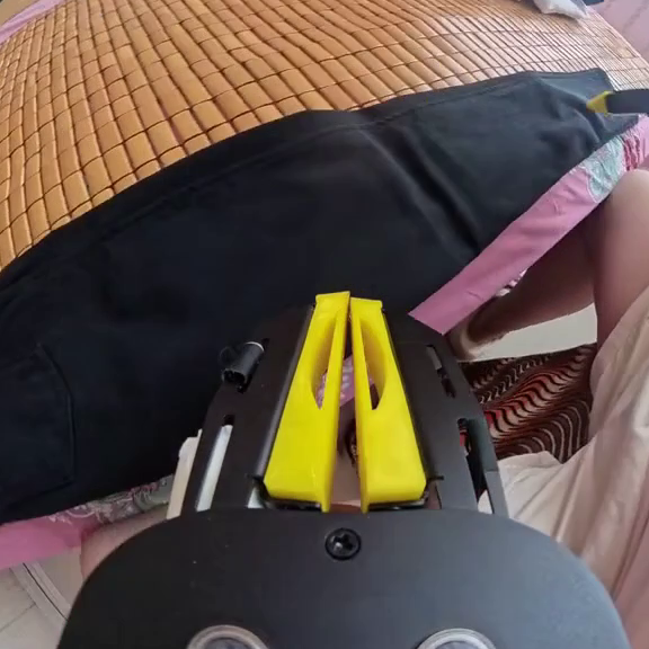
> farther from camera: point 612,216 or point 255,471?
Point 612,216.
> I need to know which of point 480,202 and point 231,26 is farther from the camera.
Point 231,26.
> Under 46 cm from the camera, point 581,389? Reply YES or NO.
YES.
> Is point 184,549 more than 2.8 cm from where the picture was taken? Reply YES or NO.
YES.
